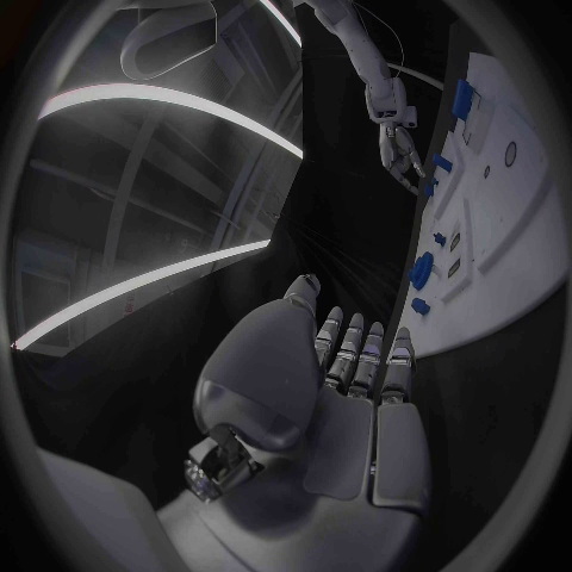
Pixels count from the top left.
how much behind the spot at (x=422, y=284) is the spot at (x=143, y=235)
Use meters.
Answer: 1.34m.
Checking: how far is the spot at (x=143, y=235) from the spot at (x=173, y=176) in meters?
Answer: 0.69m.
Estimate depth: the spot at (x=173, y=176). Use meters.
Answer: 1.51m.
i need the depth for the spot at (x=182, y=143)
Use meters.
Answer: 1.45m.
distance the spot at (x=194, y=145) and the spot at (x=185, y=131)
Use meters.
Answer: 0.20m.
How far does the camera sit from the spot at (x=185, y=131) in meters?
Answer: 1.41m.
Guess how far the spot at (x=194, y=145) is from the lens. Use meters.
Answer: 1.58m.
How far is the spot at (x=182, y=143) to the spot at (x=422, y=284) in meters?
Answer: 2.39m.
